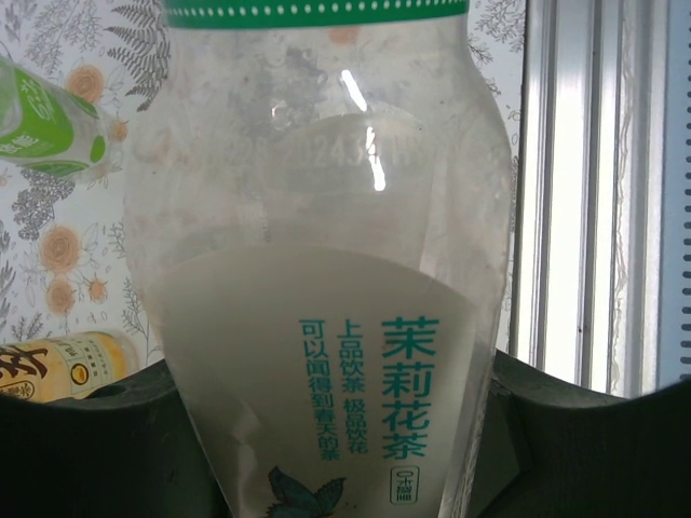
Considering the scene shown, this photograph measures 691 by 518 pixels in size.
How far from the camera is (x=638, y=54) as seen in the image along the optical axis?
290 millimetres

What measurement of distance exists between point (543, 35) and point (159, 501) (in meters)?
0.357

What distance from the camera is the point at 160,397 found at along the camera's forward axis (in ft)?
0.224

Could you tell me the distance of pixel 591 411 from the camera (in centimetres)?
5.0

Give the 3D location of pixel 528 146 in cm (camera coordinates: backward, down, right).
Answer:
(-30.0, -8.1, 13.4)

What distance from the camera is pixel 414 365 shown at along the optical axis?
0.200ft

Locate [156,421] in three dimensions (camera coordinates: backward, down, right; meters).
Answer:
(-0.064, 0.025, -0.028)

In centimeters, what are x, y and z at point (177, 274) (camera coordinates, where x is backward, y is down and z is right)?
(-6.1, 0.2, -2.4)

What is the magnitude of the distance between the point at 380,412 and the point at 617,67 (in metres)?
0.333

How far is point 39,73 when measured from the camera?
15.25 inches

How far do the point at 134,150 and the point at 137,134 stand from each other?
0.014m

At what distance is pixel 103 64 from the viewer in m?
0.374

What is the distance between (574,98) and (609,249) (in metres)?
0.109

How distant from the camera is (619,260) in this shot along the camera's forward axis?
28.4 cm

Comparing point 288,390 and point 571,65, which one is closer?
point 288,390

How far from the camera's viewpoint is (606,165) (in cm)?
29.0

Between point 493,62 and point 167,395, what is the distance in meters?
0.324

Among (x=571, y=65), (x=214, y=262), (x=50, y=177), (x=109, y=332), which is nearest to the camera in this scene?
(x=214, y=262)

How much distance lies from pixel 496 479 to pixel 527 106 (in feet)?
0.960

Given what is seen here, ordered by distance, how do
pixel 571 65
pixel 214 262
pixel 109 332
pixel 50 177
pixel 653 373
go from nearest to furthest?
pixel 214 262 → pixel 653 373 → pixel 571 65 → pixel 109 332 → pixel 50 177

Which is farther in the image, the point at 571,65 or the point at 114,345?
the point at 114,345

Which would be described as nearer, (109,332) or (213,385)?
(213,385)

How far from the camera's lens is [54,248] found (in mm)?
372
